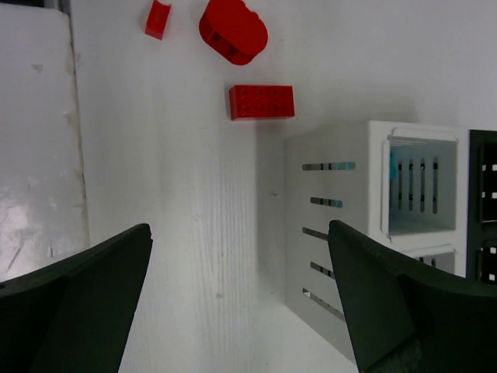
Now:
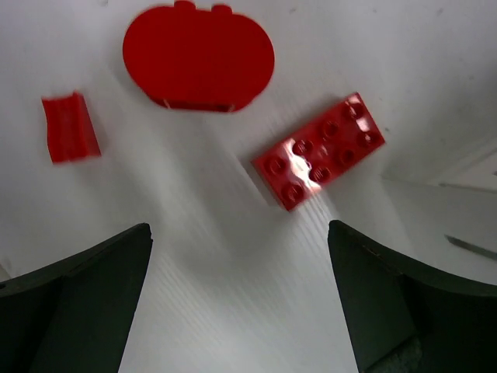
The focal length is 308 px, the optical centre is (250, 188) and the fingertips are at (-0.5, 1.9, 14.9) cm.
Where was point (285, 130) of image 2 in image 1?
[252, 84]
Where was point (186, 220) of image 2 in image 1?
[183, 98]
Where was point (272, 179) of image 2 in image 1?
[237, 97]
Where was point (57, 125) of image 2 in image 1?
[154, 14]
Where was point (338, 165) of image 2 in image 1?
[269, 109]
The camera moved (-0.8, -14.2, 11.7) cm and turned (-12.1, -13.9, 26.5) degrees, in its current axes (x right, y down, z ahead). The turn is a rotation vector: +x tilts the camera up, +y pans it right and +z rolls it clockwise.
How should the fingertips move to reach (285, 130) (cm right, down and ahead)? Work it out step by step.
In image 1: (252, 84)
Lens distortion: small
With the camera's turn undone = (252, 84) rotated by (12.1, 13.9, -26.5) degrees = (261, -1)
Shift in y = -1 − 130 = -131 px
Pixels from centre = -1 − 188 = -189 px
Depth = (focal length × move down − pixels from centre × move ahead) ÷ shift = (308 × (-14.2) − (-189) × 11.7) ÷ (-131) = (-4373.6 − (-2211.3)) ÷ (-131) = -2162.3 ÷ (-131) = 16.5 cm
Right of the camera = (x − centre x) × depth ÷ focal length = (285 − 250) × 16.5 ÷ 308 = 1.9 cm
Down from the camera = (y − centre y) × depth ÷ focal length = (130 − 188) × 16.5 ÷ 308 = -3.1 cm
Offset = (right, down, depth) − fingertips = (1.9, -3.1, 16.5) − (-0.5, 1.9, 14.9) = (2.4, -5.0, 1.6) cm
Between the fingers? no
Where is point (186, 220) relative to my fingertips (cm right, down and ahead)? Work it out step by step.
In image 1: (183, 98)
Lens distortion: small
With the camera's turn undone = (183, 98) rotated by (12.1, 13.9, -26.5) degrees = (205, 54)
Shift in y = 54 − 220 = -166 px
Pixels from centre = 54 − 188 = -134 px
Depth = (focal length × move down − pixels from centre × move ahead) ÷ shift = (308 × (-14.2) − (-134) × 11.7) ÷ (-166) = (-4373.6 − (-1567.8)) ÷ (-166) = -2805.8 ÷ (-166) = 16.9 cm
Right of the camera = (x − centre x) × depth ÷ focal length = (186 − 250) × 16.9 ÷ 308 = -3.5 cm
Down from the camera = (y − centre y) × depth ÷ focal length = (220 − 188) × 16.9 ÷ 308 = 1.8 cm
Offset = (right, down, depth) − fingertips = (-3.5, 1.8, 16.9) − (-0.5, 1.9, 14.9) = (-3.0, -0.1, 2.0) cm
Between the fingers? maybe
